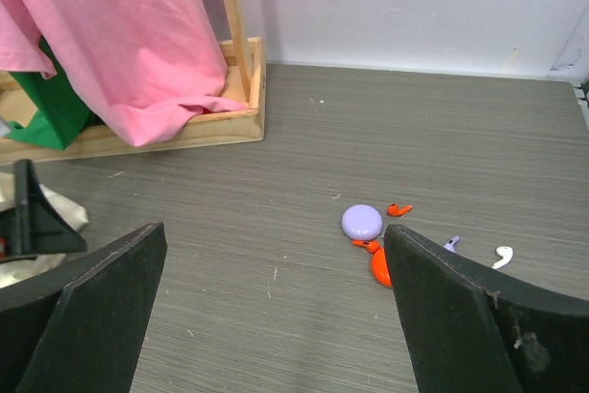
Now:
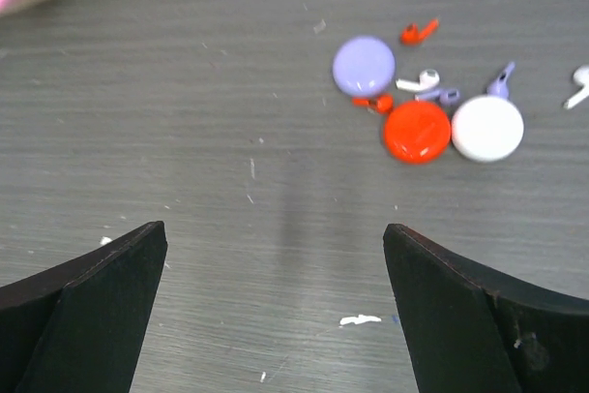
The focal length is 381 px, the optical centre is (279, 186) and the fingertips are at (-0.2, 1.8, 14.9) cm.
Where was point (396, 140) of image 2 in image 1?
[379, 270]
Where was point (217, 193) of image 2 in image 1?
[244, 286]
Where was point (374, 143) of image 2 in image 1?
[364, 271]
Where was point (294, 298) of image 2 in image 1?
[288, 375]
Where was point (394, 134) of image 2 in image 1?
[378, 266]
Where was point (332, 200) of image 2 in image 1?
[329, 304]
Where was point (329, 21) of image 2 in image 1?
[342, 195]
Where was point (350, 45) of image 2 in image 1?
[354, 207]
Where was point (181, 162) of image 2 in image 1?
[223, 261]
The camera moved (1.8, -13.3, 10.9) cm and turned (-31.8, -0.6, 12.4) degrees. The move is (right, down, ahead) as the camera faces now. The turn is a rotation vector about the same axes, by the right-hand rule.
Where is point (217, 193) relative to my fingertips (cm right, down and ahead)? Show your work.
Same point in image 1: (244, 286)
Lens distortion: small
Corrected for the turn = (244, 286) rotated by (31.8, 0.6, -12.4) degrees = (247, 76)
Parallax in y = 76 - 193 = -117 px
Pixels from centre = 76 - 186 = -110 px
Depth = (focal length · move down - pixels from centre · move ahead) / parallax = (381 · (-13.3) - (-110) · 10.9) / (-117) = (-5067.3 - (-1199)) / (-117) = -3868.3 / (-117) = 33.1 cm
Right of the camera = (x - centre x) · depth / focal length = (217 - 279) · 33.1 / 381 = -5.4 cm
Down from the camera = (y - centre y) · depth / focal length = (193 - 186) · 33.1 / 381 = 0.6 cm
Offset = (right, down, depth) - fingertips = (-5.4, 0.6, 33.1) - (-0.2, 1.8, 14.9) = (-5.2, -1.2, 18.2) cm
Would closing now pinch that exact spot? no
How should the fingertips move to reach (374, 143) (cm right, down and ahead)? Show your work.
Same point in image 1: (364, 271)
Lens distortion: small
Corrected for the turn = (364, 271) rotated by (31.8, 0.6, -12.4) degrees = (365, 32)
Parallax in y = 32 - 143 = -111 px
Pixels from centre = 32 - 186 = -154 px
Depth = (focal length · move down - pixels from centre · move ahead) / parallax = (381 · (-13.3) - (-154) · 10.9) / (-111) = (-5067.3 - (-1678.6)) / (-111) = -3388.7 / (-111) = 30.5 cm
Right of the camera = (x - centre x) · depth / focal length = (374 - 279) · 30.5 / 381 = 7.6 cm
Down from the camera = (y - centre y) · depth / focal length = (143 - 186) · 30.5 / 381 = -3.4 cm
Offset = (right, down, depth) - fingertips = (7.6, -3.4, 30.5) - (-0.2, 1.8, 14.9) = (7.8, -5.2, 15.6) cm
Would closing now pinch that exact spot? no
